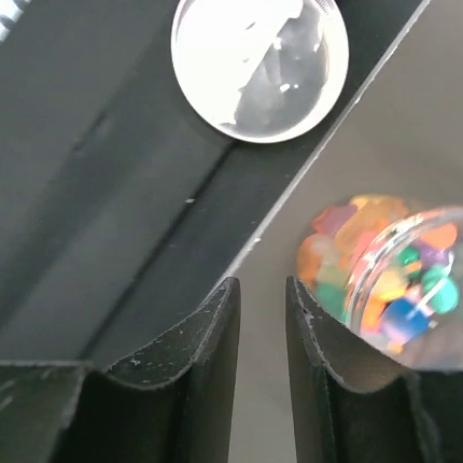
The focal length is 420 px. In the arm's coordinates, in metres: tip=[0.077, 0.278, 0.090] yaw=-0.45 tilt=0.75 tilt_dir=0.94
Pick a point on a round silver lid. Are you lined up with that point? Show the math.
Round silver lid: pixel (258, 55)
Spot straight below the gripper: (237, 248)
Error right in the image ≈ 0.010 m
Error up in the image ≈ 0.100 m
Image right, in the arm's axes = (cos(yaw), sin(yaw)) = (cos(-0.45), sin(-0.45)) = (0.900, -0.435)
Image up, in the arm's axes = (-sin(yaw), cos(yaw)) = (0.435, 0.900)
Move = error right · image right + error up · image up = 0.010 · (0.900, -0.435) + 0.100 · (0.435, 0.900) = (0.053, 0.086) m
Target = tip + move = (0.077, 0.278) + (0.053, 0.086) = (0.130, 0.364) m
Distance to move = √(0.053² + 0.086²) = 0.101 m
Lined up (within 0.02 m)? 0.101 ≥ 0.02, so no
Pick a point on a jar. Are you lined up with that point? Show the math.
Jar: pixel (445, 294)
Spot straight below the gripper: (237, 248)
Error right in the image ≈ 0.108 m
Error up in the image ≈ -0.022 m
Image right, in the arm's axes = (cos(yaw), sin(yaw)) = (cos(-0.45), sin(-0.45)) = (0.900, -0.435)
Image up, in the arm's axes = (-sin(yaw), cos(yaw)) = (0.435, 0.900)
Move = error right · image right + error up · image up = 0.108 · (0.900, -0.435) + (-0.022) · (0.435, 0.900) = (0.088, -0.067) m
Target = tip + move = (0.077, 0.278) + (0.088, -0.067) = (0.165, 0.211) m
Distance to move = √(0.088² + (-0.067)²) = 0.111 m
Lined up (within 0.02 m)? 0.111 ≥ 0.02, so no
